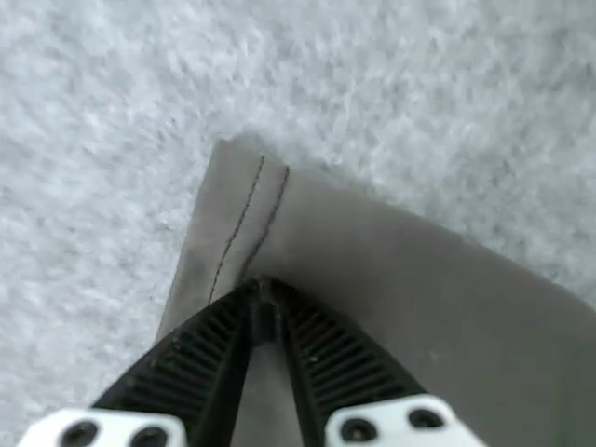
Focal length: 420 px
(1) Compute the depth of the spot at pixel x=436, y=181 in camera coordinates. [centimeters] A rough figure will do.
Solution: Approximately 11 cm.
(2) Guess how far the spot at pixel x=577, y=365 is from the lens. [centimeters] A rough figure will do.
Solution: Roughly 13 cm from the viewpoint.
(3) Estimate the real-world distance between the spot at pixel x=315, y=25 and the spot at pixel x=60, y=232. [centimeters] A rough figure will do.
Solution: I'd say 8 cm.
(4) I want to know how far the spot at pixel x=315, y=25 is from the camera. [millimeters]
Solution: Approximately 98 mm.
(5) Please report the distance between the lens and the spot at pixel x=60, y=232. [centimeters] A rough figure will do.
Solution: That's 11 cm.
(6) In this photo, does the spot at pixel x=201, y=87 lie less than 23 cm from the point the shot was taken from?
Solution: Yes
